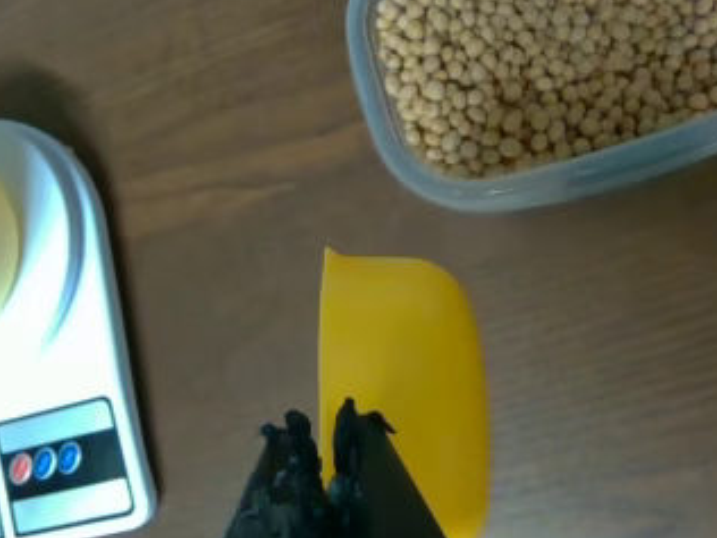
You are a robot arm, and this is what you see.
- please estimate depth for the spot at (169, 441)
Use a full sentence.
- The spot at (169, 441) appears at a camera distance of 35.4 centimetres.
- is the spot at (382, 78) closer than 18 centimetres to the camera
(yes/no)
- no
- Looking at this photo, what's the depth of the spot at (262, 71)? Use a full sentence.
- From the viewpoint of this photo, the spot at (262, 71) is 36.8 centimetres away.
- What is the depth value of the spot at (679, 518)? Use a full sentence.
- Measured from the camera, the spot at (679, 518) is 29.9 centimetres away.
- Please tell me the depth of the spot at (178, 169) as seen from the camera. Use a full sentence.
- Relative to the camera, the spot at (178, 169) sits at a depth of 37.2 centimetres.
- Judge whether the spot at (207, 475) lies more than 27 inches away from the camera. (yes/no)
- no
